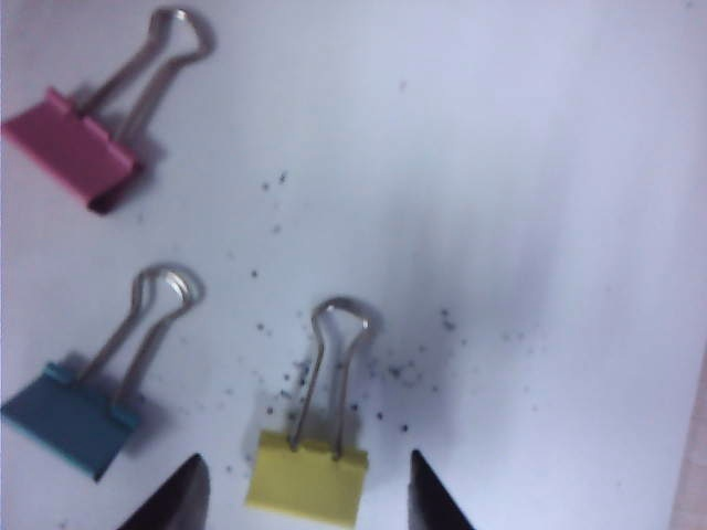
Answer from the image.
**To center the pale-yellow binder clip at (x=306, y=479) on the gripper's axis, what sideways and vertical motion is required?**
It's 3 millimetres left and 20 millimetres down.

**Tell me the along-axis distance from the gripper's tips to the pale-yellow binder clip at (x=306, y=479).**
10 millimetres in the pointing direction.

